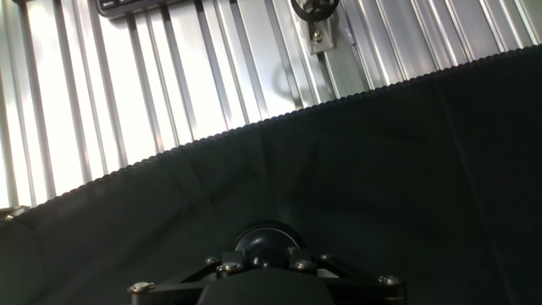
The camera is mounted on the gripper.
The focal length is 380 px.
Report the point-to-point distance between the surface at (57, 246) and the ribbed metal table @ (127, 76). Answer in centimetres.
about 19 centimetres
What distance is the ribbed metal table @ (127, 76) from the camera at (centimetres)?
about 43 centimetres
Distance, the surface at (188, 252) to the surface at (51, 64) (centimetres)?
about 26 centimetres
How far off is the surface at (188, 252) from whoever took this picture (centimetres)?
about 39 centimetres
